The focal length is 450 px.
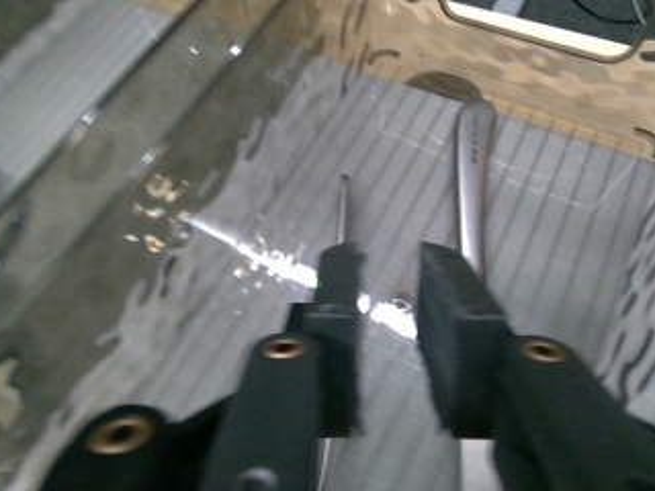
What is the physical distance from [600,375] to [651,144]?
0.371 feet

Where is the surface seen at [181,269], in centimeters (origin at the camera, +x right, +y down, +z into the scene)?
(-5.3, 0.9, 16.5)

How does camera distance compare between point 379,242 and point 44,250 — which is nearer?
point 44,250

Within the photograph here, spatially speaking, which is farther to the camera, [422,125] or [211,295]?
[422,125]

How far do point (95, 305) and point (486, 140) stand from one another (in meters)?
0.17

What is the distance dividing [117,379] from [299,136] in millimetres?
125

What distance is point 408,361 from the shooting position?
0.17 m

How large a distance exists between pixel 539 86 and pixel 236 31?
0.14 metres

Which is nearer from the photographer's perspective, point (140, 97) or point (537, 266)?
point (140, 97)

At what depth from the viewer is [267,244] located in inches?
7.68

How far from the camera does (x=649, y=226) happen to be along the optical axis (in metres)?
0.17

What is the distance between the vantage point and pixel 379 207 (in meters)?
0.20

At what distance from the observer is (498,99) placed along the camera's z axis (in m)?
0.22

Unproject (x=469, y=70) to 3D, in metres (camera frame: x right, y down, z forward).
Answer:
(0.070, -0.086, 0.216)

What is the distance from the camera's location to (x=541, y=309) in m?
0.17

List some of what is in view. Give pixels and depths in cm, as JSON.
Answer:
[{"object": "thin utensil handle", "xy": [344, 209], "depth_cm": 19.9}, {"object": "metal spoon", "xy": [471, 174], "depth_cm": 20.0}]

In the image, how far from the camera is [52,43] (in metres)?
0.27

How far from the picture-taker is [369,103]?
0.23 metres
